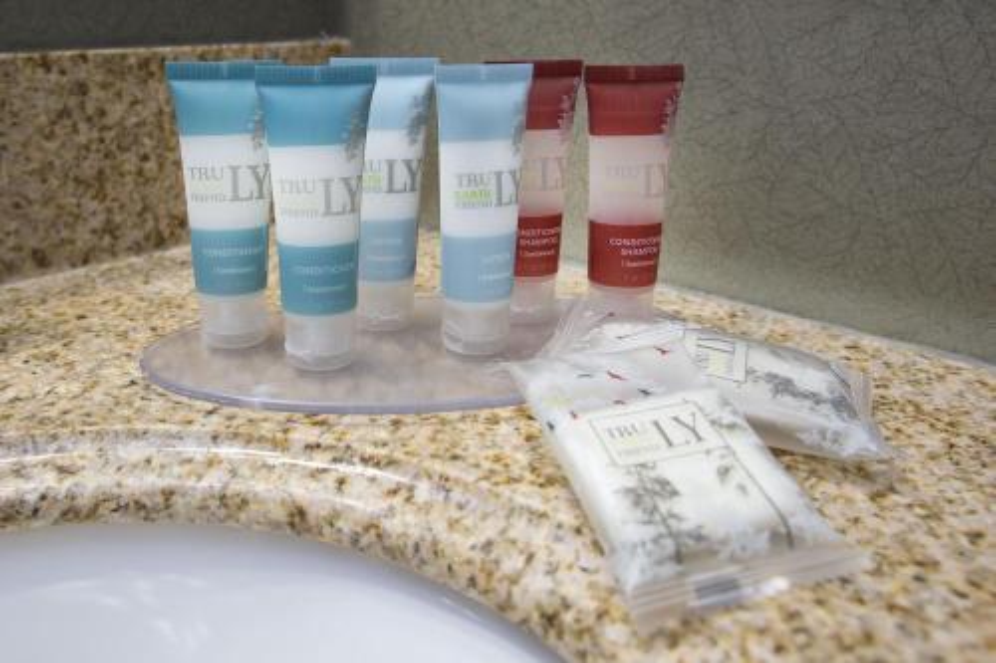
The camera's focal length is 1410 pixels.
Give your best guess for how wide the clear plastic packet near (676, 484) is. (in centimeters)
Approx. 5.3 cm
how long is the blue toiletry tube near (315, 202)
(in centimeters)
Approx. 9.6 cm
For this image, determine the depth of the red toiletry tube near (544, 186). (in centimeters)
Approx. 50.7 cm
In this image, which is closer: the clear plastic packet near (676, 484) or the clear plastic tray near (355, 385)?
The clear plastic packet
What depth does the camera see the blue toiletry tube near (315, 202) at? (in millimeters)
Approx. 447 mm
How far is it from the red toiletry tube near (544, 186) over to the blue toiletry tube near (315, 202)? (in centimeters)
Approx. 9.7 cm
